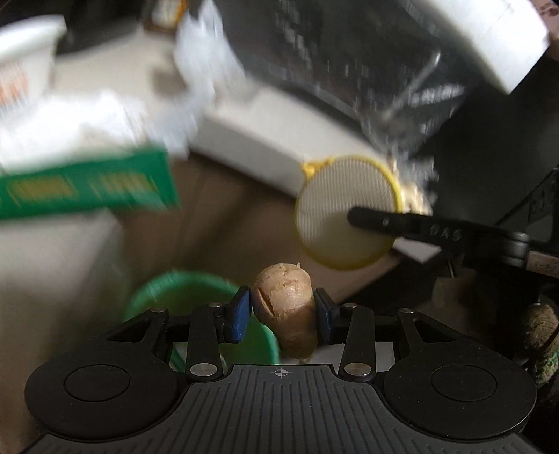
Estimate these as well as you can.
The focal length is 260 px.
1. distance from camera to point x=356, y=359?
about 0.064m
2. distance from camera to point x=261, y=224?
about 0.410m
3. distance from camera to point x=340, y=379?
about 0.057m
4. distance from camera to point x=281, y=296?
about 0.124m
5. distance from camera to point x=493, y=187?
about 0.341m
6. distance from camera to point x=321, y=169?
about 0.227m
